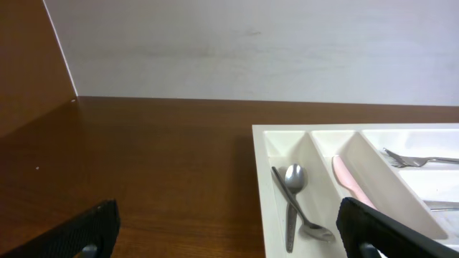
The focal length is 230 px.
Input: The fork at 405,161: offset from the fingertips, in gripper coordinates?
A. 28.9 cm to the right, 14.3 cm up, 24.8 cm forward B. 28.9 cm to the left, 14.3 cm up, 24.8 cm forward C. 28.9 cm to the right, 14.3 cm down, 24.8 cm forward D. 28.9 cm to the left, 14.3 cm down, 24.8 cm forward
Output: C
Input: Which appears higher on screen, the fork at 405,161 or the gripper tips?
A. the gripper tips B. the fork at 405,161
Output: B
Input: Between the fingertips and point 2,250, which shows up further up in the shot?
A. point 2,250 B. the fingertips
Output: B
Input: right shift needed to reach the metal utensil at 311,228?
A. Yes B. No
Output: A
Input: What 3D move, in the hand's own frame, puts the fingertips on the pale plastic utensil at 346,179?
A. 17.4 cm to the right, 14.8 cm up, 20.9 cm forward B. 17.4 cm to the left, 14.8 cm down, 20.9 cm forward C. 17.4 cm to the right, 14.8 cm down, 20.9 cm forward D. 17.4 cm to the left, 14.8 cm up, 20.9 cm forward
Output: C
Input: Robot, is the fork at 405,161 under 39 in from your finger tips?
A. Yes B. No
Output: A
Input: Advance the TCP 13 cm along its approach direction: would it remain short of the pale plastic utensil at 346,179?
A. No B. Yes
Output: B
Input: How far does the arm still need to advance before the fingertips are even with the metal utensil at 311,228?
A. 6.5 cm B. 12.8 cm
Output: B
